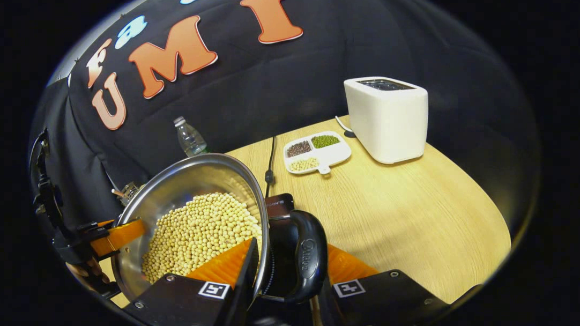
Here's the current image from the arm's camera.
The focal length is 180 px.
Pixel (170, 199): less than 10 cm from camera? No
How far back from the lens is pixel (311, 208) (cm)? 28 cm
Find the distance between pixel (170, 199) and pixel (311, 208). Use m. 0.23 m
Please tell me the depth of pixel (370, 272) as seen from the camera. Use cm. 8 cm
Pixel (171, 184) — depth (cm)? 22 cm
